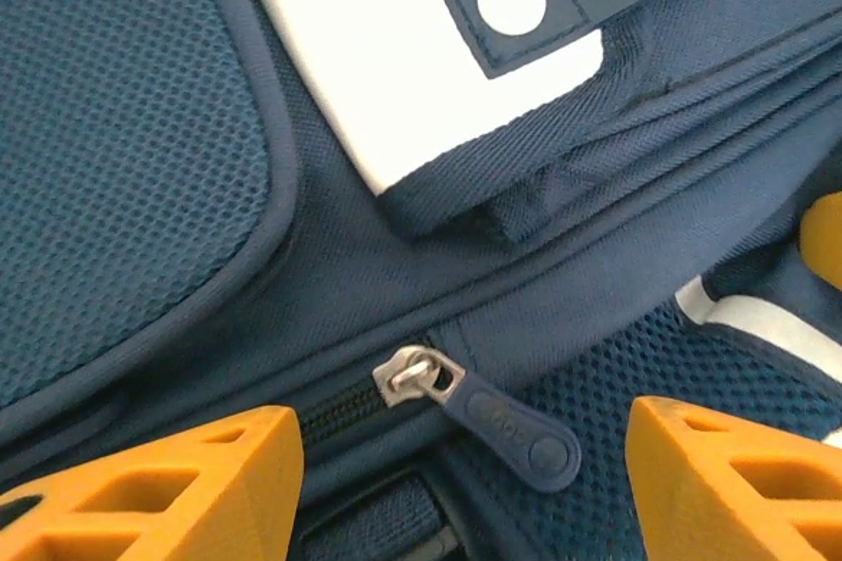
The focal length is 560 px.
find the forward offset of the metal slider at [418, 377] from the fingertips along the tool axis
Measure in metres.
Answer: 0.012 metres
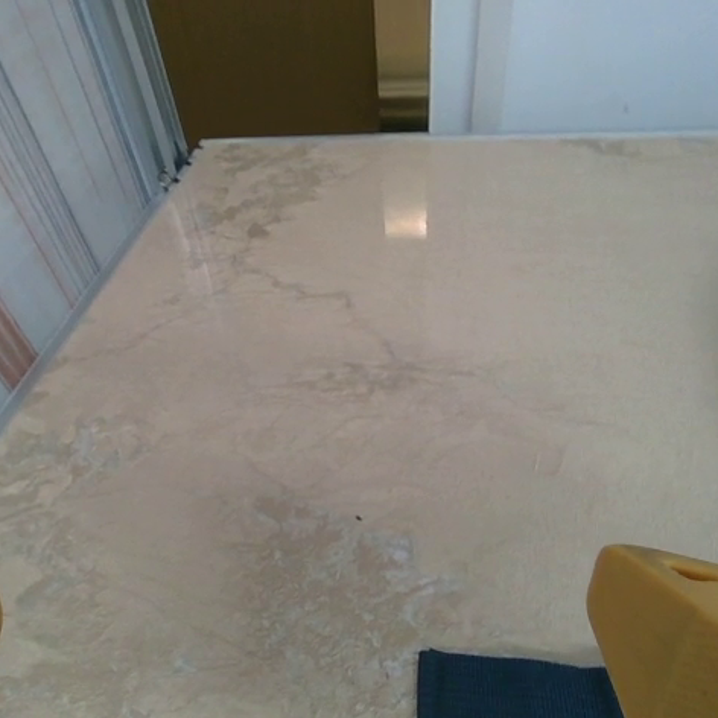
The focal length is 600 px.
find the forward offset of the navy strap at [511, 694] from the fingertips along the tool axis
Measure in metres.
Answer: 0.060 metres
